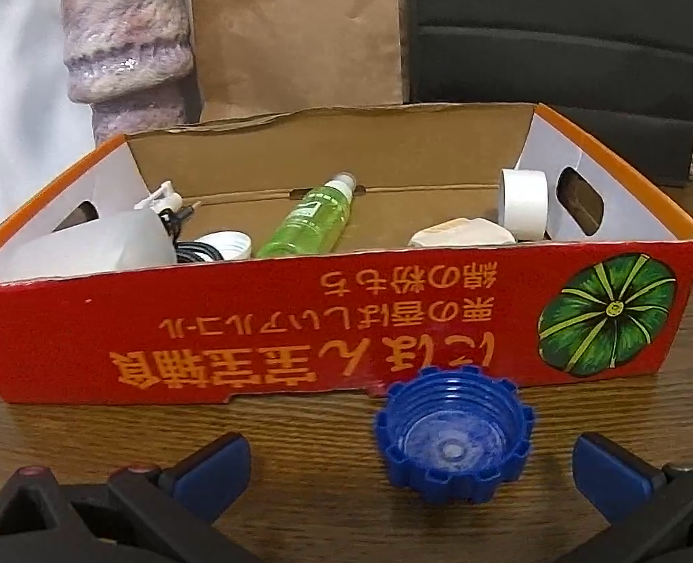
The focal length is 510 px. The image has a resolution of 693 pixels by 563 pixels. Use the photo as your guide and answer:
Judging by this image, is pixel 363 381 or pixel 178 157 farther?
pixel 178 157

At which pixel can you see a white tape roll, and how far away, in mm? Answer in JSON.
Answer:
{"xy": [524, 203], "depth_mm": 281}

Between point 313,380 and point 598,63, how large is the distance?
349mm

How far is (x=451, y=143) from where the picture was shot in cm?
37.1

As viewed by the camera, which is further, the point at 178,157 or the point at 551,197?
the point at 178,157

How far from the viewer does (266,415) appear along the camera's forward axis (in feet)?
0.662

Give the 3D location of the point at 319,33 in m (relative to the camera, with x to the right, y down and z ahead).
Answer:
(-0.030, -0.224, 0.420)

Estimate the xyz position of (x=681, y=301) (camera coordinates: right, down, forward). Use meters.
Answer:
(0.135, 0.006, 0.172)

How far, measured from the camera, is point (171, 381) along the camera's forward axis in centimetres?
19.9

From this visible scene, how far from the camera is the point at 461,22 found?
0.362m

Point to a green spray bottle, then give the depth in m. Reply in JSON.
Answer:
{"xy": [310, 223], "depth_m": 0.279}

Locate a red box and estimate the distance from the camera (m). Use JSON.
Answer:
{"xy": [279, 328], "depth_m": 0.181}

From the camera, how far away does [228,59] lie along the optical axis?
457mm

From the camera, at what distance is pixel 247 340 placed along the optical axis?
0.606ft

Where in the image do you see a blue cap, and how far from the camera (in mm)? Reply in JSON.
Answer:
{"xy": [453, 436], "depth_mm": 153}

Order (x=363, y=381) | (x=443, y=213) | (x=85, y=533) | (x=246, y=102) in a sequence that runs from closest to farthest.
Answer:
1. (x=85, y=533)
2. (x=363, y=381)
3. (x=443, y=213)
4. (x=246, y=102)

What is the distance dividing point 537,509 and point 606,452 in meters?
0.055

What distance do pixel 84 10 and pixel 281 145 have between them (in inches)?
9.68

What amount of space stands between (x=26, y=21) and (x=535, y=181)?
64.9cm

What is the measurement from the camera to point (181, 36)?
43.9 centimetres

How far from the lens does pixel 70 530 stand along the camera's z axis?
6.7 centimetres
